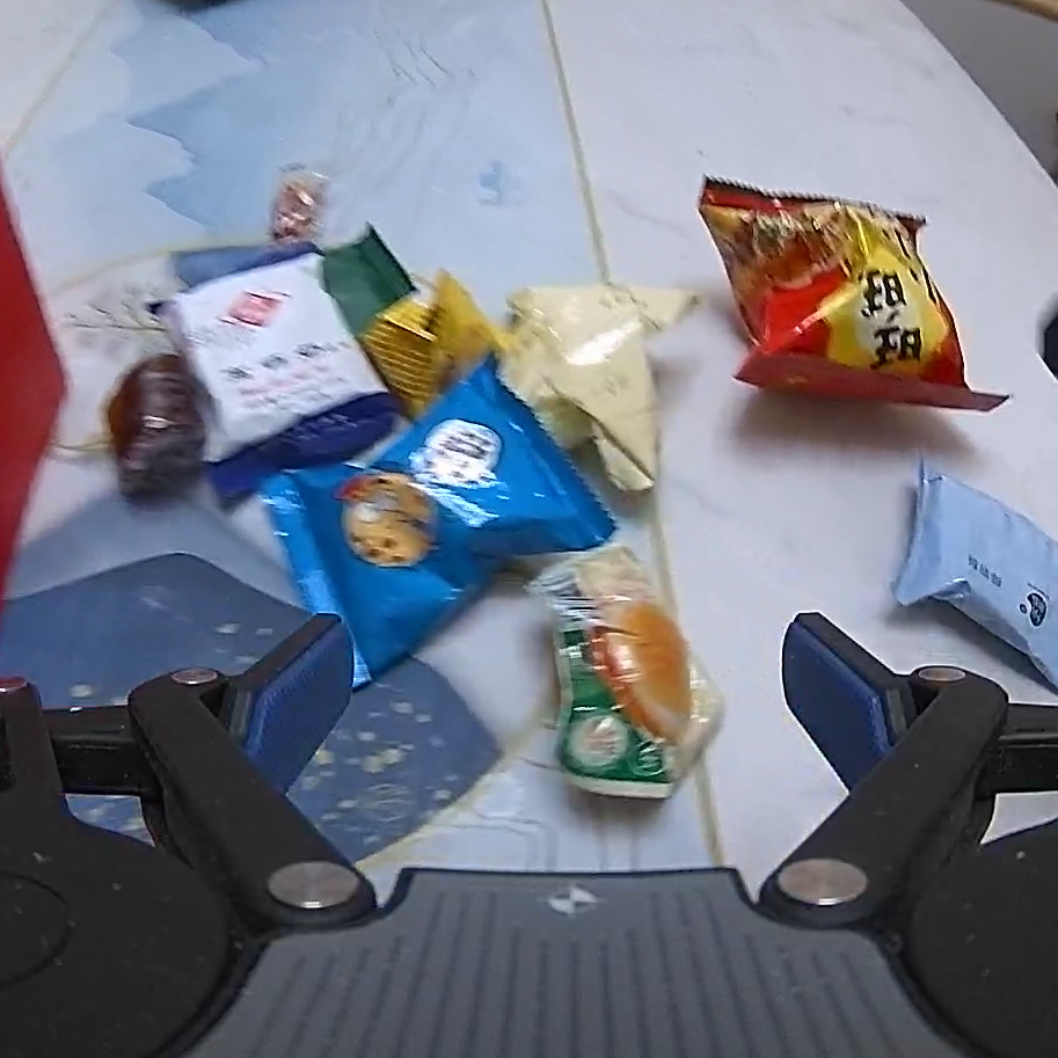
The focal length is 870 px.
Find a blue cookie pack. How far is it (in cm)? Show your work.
Pixel: (394, 540)
Edge pixels: (299, 591), (554, 441)
Size in the image = sqrt((554 - 299)^2 + (591 - 441)^2) = 296 px
True size ≈ 8.4 cm
Depth = focal length * true size / size in the image = 870 * 8.4 / 296 = 24.7 cm
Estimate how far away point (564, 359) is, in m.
0.261
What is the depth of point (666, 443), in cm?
29.4
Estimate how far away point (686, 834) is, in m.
0.210
